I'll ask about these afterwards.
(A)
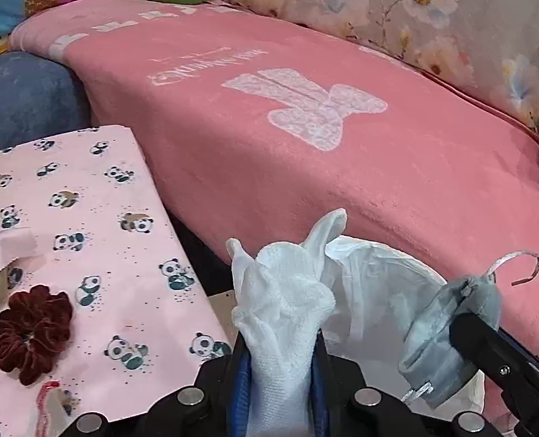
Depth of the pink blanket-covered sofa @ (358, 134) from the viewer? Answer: 0.478 meters
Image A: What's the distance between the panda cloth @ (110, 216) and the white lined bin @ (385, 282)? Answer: 0.319 meters
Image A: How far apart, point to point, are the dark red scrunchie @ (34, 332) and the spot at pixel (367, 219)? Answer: 0.358 meters
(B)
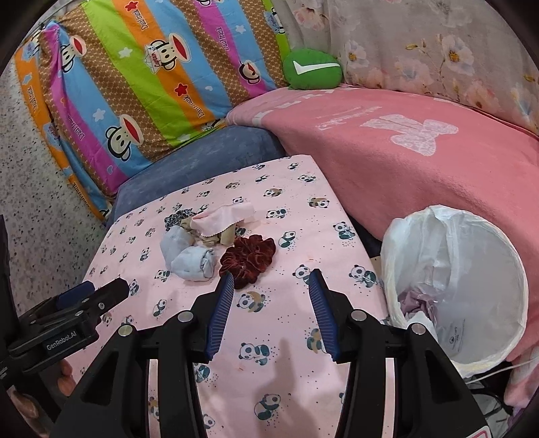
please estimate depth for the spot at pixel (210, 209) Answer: 0.423 meters
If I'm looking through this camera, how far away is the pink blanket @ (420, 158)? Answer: 0.303 meters
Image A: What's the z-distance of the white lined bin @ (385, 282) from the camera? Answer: 0.377 meters
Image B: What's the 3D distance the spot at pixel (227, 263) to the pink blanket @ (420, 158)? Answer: 0.385 meters
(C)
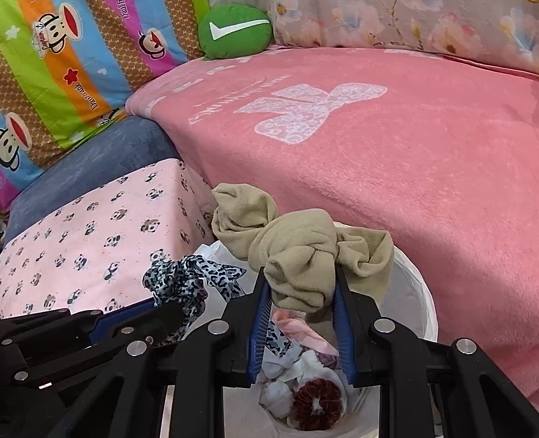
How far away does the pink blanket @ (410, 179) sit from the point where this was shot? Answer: 0.268 meters
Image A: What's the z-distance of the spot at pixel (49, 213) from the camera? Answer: 0.317 meters
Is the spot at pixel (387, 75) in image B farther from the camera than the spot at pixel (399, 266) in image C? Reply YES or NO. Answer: YES
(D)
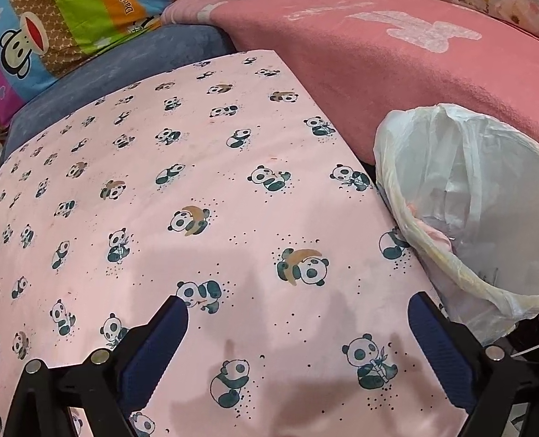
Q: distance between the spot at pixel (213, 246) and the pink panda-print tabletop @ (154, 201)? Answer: 0.084 meters
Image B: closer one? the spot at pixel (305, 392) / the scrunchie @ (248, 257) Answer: The spot at pixel (305, 392)
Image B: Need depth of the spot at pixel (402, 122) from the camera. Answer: 0.425 meters
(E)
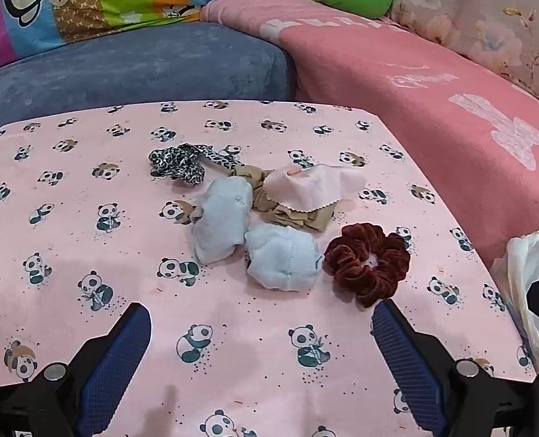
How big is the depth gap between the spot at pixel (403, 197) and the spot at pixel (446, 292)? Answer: 0.089 meters
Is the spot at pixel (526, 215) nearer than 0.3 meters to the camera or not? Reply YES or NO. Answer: NO
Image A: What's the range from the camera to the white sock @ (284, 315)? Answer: 0.099 meters
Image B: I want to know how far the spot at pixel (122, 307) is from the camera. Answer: 0.287 meters
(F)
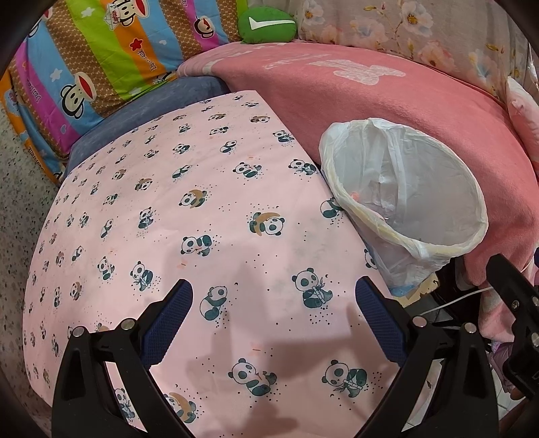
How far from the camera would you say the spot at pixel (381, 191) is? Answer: 0.377 meters
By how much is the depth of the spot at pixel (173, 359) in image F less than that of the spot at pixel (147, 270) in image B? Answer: 0.206 meters
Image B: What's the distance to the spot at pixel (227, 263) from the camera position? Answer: 0.270 meters
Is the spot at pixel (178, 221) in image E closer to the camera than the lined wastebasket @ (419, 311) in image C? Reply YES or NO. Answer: NO
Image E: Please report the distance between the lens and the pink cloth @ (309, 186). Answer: 0.275 meters
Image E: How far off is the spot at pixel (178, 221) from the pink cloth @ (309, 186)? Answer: 0.124 meters
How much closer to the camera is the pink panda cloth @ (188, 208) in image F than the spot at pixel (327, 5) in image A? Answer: 0.644 meters
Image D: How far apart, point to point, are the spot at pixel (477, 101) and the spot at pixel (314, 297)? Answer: 0.328 meters
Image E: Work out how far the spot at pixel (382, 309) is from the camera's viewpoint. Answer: 0.107 meters
